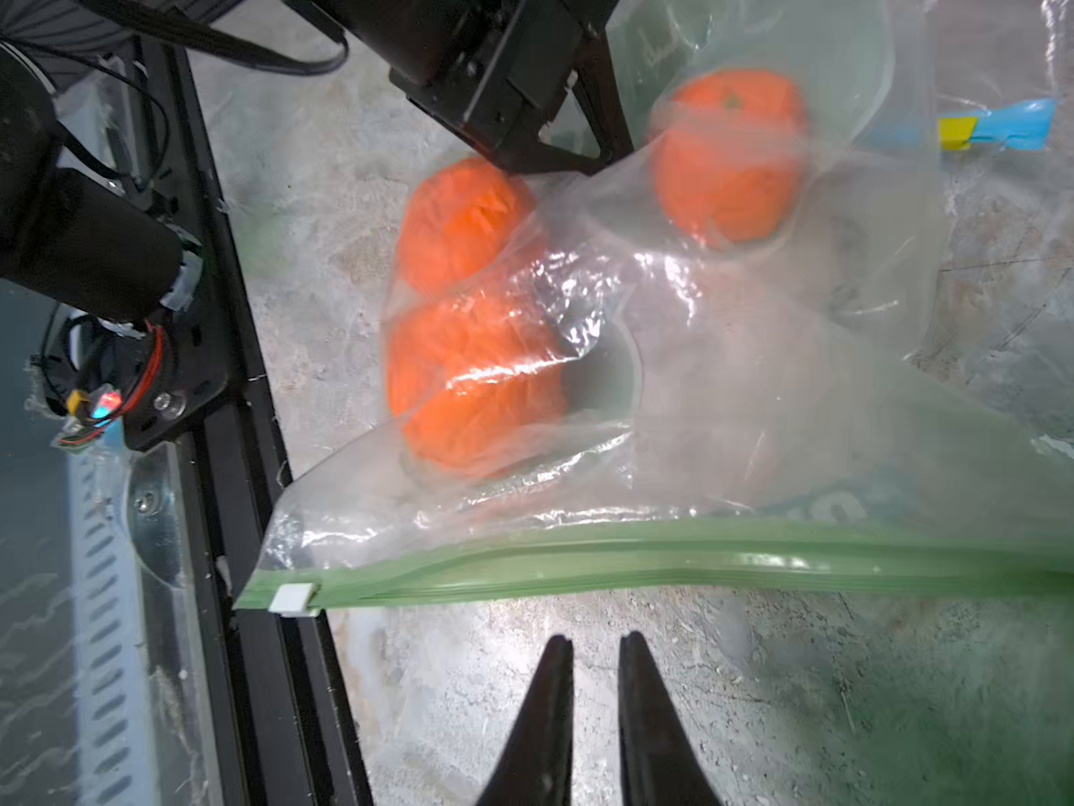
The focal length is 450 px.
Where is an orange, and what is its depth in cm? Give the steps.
Pixel: (467, 208)
Opposite edges: (410, 285), (497, 168)
Size in the image = sqrt((497 - 410)^2 + (285 - 168)^2) = 146 px
Actual size: about 5.7 cm
Depth = focal length * actual size / size in the image = 450 * 5.7 / 146 = 17.6 cm
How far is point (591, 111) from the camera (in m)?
0.196
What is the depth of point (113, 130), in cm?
35.2
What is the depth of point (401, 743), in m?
0.177
